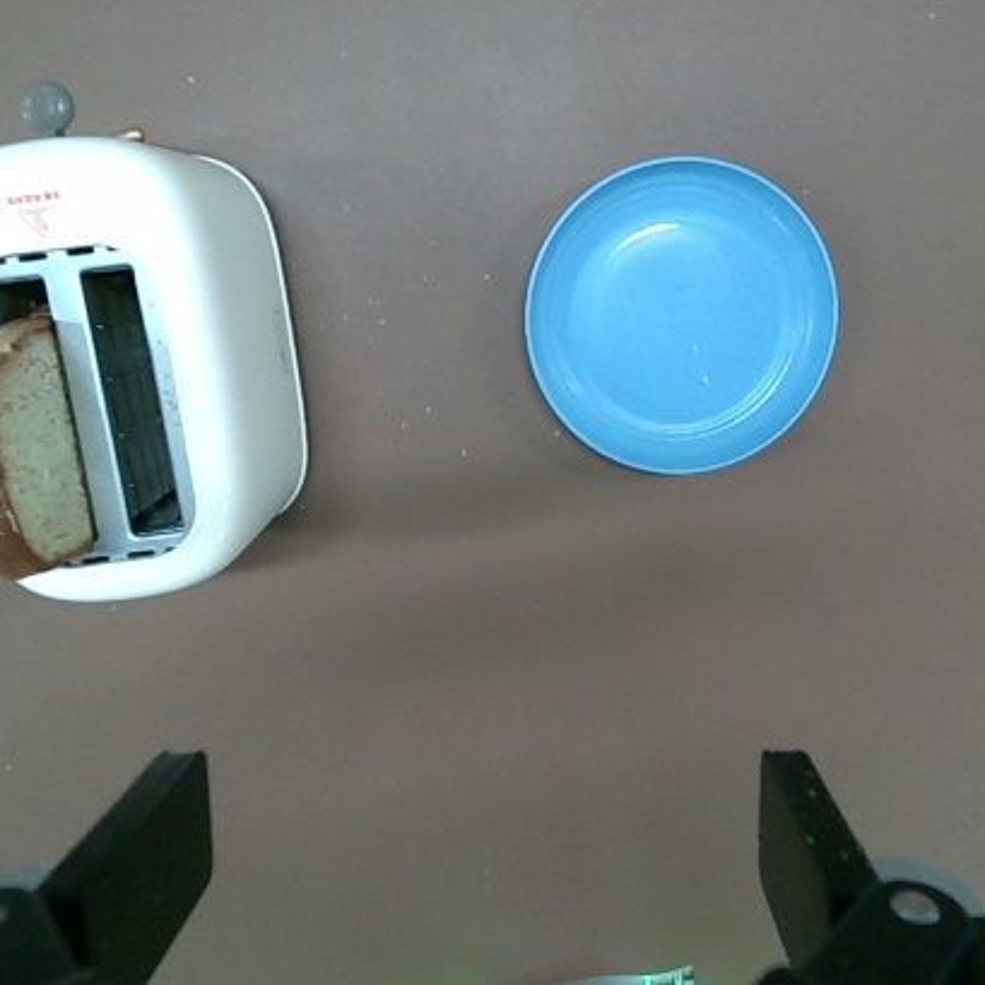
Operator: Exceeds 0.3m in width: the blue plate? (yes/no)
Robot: No
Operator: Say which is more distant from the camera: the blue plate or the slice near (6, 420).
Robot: My answer is the blue plate.
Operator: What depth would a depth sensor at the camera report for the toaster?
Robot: Somewhere near 0.43m.
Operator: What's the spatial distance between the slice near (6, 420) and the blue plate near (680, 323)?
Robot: ~0.39m
